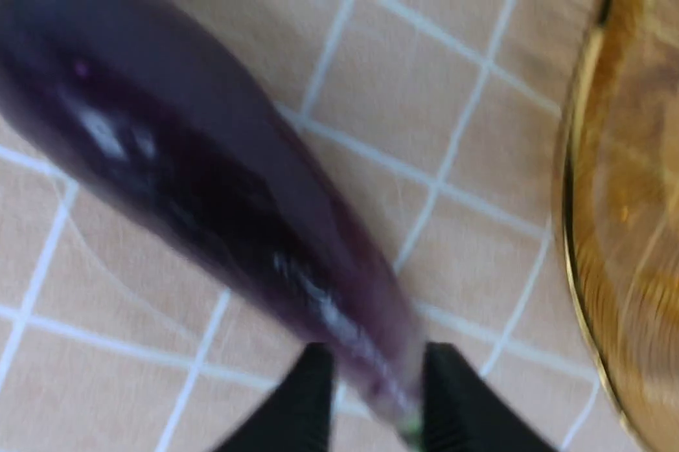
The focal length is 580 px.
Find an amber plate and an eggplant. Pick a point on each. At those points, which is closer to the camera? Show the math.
Amber plate: pixel (665, 195), depth ≈ 22.3 cm
Eggplant: pixel (198, 175), depth ≈ 12.9 cm
Comparison: 12.9 < 22.3
Closer to the camera: eggplant
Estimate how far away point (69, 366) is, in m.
0.163
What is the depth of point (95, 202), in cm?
15.7
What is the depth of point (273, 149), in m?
0.137
